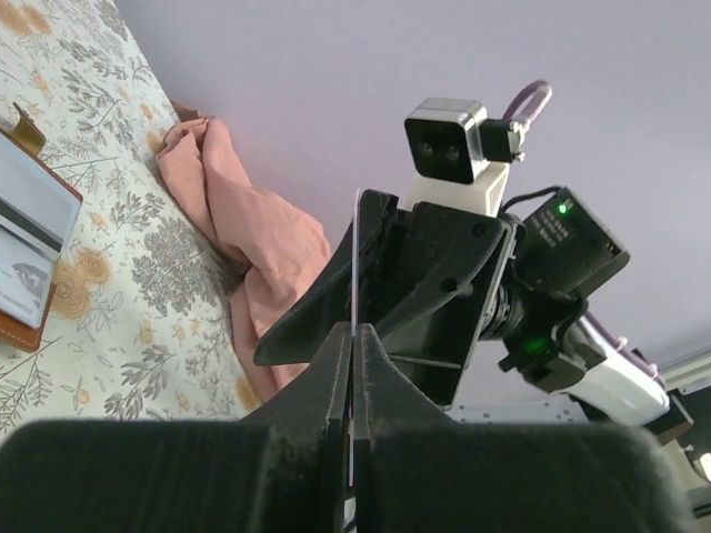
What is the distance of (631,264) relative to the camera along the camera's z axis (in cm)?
73.5

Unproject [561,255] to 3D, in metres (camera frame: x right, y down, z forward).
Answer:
(0.129, -0.007, 0.297)

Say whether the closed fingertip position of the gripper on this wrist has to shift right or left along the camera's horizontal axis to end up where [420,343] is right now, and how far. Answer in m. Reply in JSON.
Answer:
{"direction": "right", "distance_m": 0.033}

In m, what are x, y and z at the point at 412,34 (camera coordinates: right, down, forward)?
(0.081, -0.325, 0.669)

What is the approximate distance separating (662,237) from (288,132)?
0.59m

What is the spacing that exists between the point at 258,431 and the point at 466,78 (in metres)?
0.72

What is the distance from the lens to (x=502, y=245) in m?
0.24

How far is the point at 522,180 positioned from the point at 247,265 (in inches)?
16.58

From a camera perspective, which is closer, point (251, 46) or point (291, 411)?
point (291, 411)

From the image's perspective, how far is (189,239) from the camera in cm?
53.3

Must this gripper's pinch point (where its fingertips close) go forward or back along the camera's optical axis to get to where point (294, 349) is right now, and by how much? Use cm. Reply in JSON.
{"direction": "forward", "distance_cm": 8.9}

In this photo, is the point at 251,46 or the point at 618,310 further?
the point at 618,310

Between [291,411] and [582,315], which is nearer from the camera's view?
[291,411]

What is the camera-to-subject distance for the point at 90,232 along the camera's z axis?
383 millimetres

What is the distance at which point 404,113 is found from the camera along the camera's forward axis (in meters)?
0.70

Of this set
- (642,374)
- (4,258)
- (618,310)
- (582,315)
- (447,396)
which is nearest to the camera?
(447,396)

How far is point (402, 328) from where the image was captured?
22.1cm

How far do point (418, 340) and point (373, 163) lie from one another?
20.29 inches

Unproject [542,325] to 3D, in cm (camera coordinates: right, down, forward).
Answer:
(13.6, 4.3, 34.5)

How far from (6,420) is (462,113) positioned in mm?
290

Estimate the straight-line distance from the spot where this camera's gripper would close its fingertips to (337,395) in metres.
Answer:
0.06

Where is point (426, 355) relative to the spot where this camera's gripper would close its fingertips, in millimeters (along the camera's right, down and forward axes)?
(36, 25, 93)

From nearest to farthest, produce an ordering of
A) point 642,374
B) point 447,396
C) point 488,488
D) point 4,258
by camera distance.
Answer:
point 488,488, point 447,396, point 4,258, point 642,374

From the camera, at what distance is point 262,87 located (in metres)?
0.70

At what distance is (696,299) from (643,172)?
9.14 inches

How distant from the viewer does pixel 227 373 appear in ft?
1.56

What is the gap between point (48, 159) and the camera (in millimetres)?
374
